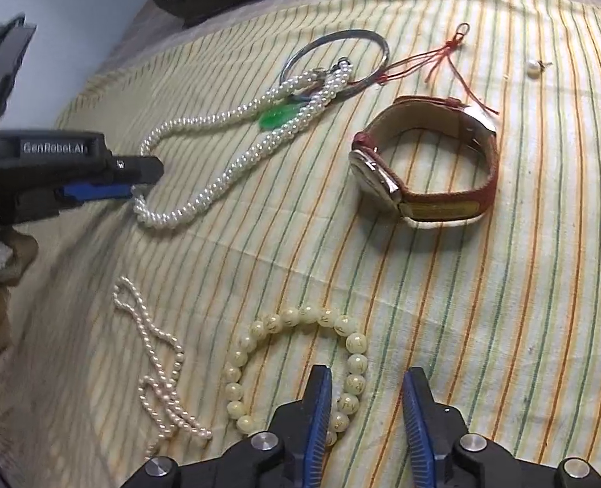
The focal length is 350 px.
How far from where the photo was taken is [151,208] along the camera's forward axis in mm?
210

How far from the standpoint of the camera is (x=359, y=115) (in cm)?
16.9

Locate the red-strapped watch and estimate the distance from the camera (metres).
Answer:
(427,162), 0.142 metres

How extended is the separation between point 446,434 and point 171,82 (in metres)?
0.32

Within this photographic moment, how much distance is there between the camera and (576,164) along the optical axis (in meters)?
0.11

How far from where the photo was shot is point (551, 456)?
0.08 m

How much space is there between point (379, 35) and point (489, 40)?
2.71 inches

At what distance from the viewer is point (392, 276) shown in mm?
128

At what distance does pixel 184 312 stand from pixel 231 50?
21.3 centimetres

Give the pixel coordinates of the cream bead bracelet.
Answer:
(296,366)

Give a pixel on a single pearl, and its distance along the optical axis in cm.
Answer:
(532,69), 14.0 cm

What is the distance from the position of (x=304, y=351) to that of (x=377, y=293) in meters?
0.04

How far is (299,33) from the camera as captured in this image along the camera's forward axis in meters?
0.23

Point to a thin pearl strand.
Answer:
[159,372]

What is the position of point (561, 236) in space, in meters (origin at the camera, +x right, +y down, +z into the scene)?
(0.097, -0.006, 0.105)

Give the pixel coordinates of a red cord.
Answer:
(433, 59)

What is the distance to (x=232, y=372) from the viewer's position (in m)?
0.14

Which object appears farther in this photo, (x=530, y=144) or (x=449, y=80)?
(x=449, y=80)

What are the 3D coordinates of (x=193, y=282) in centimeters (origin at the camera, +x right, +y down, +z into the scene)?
(-5.4, 1.8, 17.0)

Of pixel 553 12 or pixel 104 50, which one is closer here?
pixel 553 12

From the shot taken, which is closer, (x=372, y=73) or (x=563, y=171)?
(x=563, y=171)

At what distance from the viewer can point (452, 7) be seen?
0.593 feet
